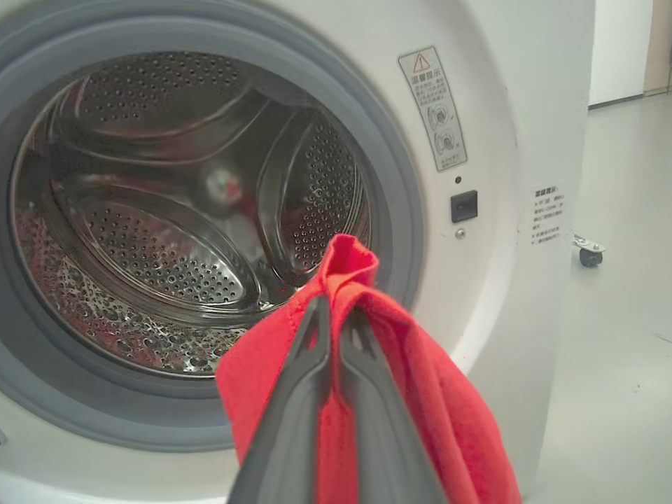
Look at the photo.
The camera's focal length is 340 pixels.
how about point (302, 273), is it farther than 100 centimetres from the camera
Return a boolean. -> false
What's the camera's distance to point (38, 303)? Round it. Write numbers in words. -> twenty-seven centimetres
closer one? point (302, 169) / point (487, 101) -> point (487, 101)
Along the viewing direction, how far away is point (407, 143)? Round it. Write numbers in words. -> twenty-four centimetres
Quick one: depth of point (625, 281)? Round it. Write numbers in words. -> ninety-one centimetres
